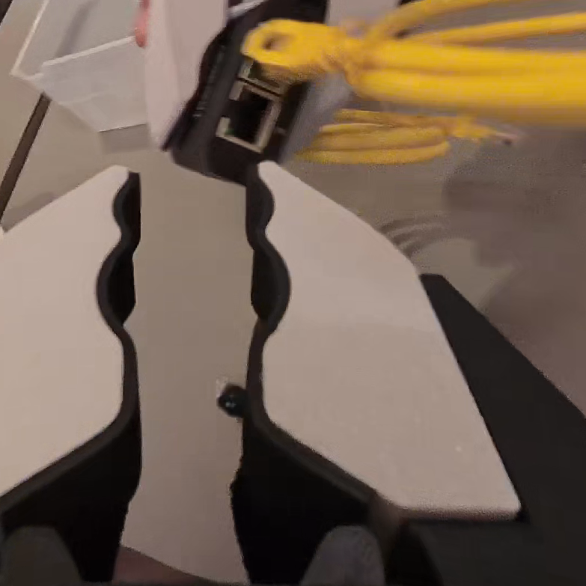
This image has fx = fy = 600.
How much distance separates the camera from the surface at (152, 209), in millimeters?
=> 468mm
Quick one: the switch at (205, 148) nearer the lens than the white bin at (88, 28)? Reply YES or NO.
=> YES
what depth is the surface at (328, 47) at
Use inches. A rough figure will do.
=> 5in
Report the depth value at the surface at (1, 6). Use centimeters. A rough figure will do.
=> 234cm
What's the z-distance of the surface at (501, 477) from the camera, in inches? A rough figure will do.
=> 3in
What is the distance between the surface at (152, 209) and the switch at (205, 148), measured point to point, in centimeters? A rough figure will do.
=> 32cm
